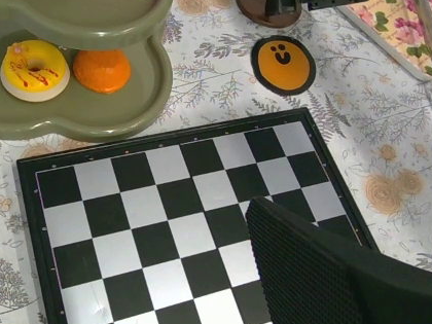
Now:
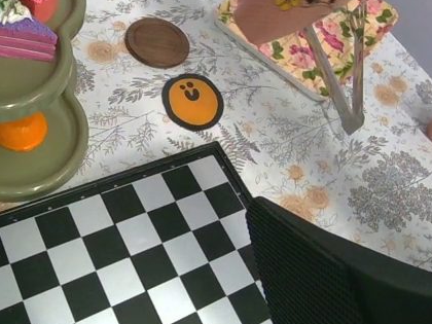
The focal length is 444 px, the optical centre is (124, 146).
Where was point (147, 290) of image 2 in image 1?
[218, 248]
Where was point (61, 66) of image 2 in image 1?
[161, 0]
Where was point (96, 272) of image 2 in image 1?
[167, 221]
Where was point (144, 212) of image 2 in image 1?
[223, 169]
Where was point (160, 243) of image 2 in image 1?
[237, 202]
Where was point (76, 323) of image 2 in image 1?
[143, 269]
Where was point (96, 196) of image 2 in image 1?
[174, 147]
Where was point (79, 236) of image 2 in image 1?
[154, 183]
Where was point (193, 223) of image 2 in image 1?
[273, 188]
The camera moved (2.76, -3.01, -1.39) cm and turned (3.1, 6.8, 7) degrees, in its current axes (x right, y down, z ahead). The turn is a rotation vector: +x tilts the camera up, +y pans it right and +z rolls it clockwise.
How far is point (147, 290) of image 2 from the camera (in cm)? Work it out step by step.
Match in image 1: (218, 248)
Lens distortion: small
With the camera's turn undone = (218, 248) rotated by (-3.1, -6.8, -7) degrees = (178, 262)
Disparity in x = 178 - 147 = 31 px
Pixels from centre = 178 - 124 = 54 px
Depth = (focal length * move right - pixels from centre * move ahead) / disparity = (444 * 2.76 - 54 * (-1.39)) / 31 = (1225.44 - (-75.06)) / 31 = 1300.5 / 31 = 42.0 cm
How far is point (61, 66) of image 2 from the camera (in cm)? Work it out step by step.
Match in image 1: (161, 0)
Lens distortion: small
With the camera's turn undone = (161, 0) rotated by (-3.1, -6.8, -7) degrees = (92, 26)
Disparity in y = 26 - 66 = -40 px
Pixels from centre = 26 - 146 = -120 px
Depth = (focal length * move down - pixels from centre * move ahead) / disparity = (444 * (-3.01) - (-120) * (-1.39)) / (-40) = (-1336.44 - 166.8) / (-40) = -1503.24 / (-40) = 37.6 cm
